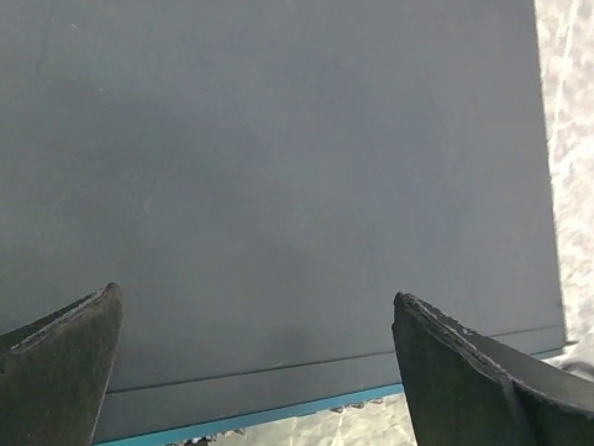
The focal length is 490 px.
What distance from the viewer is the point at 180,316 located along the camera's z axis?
17.3 centimetres

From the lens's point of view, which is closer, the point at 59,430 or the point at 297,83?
the point at 59,430

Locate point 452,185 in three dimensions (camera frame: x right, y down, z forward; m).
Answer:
(0.091, -0.021, 0.288)

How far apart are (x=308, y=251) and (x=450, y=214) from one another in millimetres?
109

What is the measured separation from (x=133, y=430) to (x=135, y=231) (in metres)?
0.068

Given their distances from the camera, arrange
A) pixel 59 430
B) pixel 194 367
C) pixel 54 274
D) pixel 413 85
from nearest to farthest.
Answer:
pixel 59 430 → pixel 54 274 → pixel 194 367 → pixel 413 85

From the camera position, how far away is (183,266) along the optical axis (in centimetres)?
17.7

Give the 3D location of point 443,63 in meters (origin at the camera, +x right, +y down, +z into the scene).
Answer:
(0.088, -0.096, 0.299)

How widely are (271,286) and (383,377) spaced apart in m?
0.078

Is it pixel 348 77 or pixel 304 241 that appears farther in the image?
pixel 348 77

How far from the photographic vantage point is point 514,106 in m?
0.345

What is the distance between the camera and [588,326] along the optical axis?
1.547 ft

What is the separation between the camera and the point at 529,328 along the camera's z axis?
0.319m

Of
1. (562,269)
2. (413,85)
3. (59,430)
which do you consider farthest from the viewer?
(562,269)

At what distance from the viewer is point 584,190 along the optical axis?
505mm

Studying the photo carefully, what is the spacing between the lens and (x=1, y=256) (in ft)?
0.462

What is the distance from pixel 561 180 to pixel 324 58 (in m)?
0.340

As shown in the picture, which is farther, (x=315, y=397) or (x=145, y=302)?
(x=315, y=397)

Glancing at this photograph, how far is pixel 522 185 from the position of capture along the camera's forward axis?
0.338 meters

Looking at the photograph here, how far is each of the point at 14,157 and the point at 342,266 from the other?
0.461ft

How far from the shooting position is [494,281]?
0.302m

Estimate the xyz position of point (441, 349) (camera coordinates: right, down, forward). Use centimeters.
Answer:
(3.2, 2.8, 10.7)

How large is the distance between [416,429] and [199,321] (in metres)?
0.087
